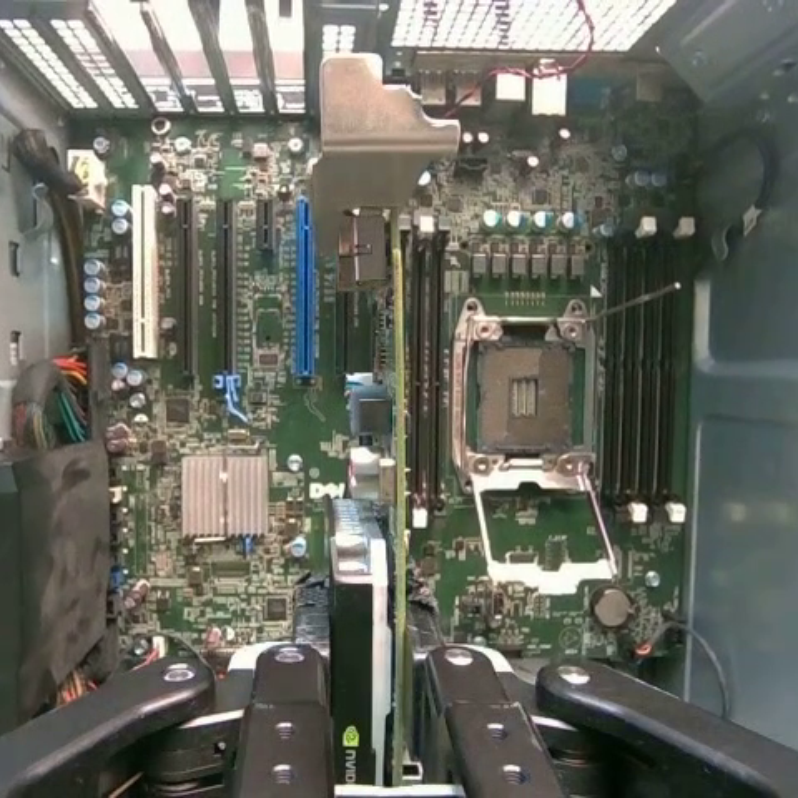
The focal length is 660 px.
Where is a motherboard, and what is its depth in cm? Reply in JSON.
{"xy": [537, 241], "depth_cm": 34.3}
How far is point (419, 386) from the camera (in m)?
0.343
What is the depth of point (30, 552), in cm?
23.9
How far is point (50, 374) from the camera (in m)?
0.285
